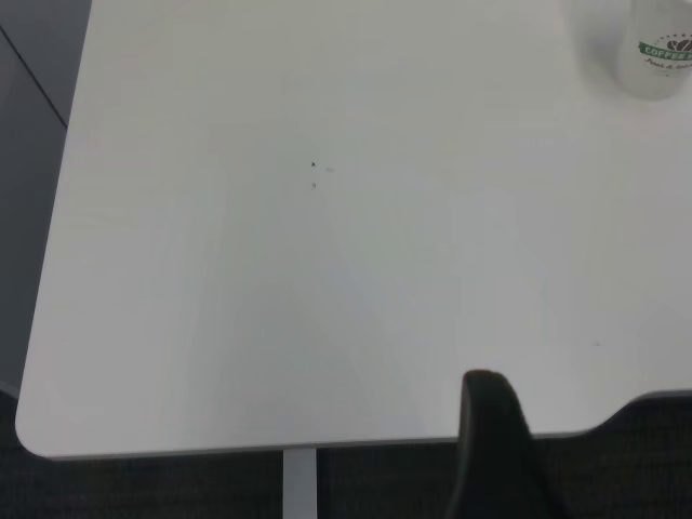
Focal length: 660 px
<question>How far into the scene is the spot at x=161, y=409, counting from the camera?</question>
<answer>Approx. 47.6 centimeters</answer>
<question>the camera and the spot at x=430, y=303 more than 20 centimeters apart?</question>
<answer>Yep</answer>
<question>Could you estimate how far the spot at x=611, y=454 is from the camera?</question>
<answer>Approx. 116.4 centimeters</answer>
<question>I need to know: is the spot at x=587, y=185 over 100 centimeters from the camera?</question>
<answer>Nope</answer>
